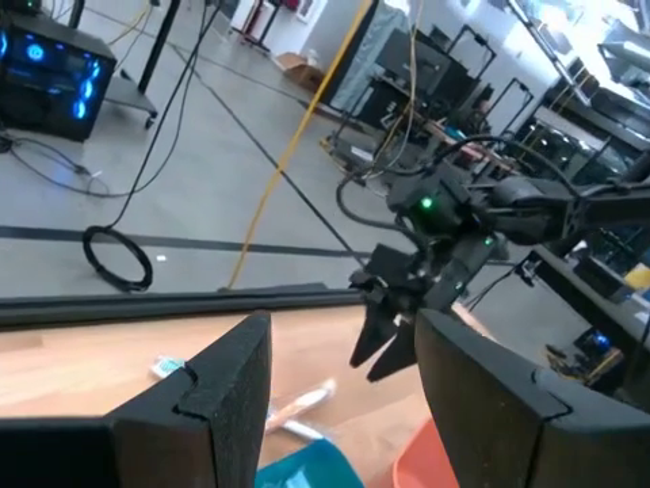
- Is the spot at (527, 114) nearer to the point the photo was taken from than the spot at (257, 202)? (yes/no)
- No
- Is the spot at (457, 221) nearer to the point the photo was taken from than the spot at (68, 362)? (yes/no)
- No
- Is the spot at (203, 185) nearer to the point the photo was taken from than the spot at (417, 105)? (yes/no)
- Yes
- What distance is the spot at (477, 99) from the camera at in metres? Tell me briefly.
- 4.77 metres, roughly.
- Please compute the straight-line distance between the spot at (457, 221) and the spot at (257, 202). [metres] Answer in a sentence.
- It comes to 2.52 metres.
